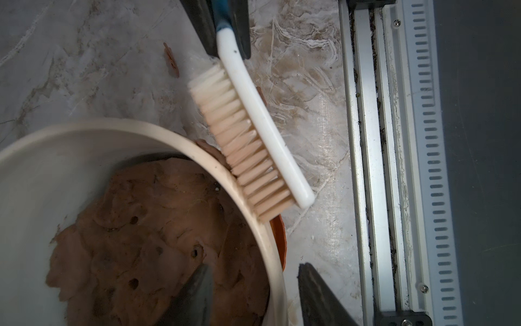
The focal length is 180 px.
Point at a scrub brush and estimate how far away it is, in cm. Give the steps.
Pixel: (273, 184)
Edge pixels: (209, 127), (263, 102)
Size in the image = √((263 − 209)² + (127 − 102)²) = 60 px
Real size ≈ 3.0 cm
Distance = focal length × real size / size in the image = 180 × 3.0 / 60 = 9.0 cm
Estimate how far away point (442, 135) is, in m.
0.263
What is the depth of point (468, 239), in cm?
25.3
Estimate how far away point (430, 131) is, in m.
0.264
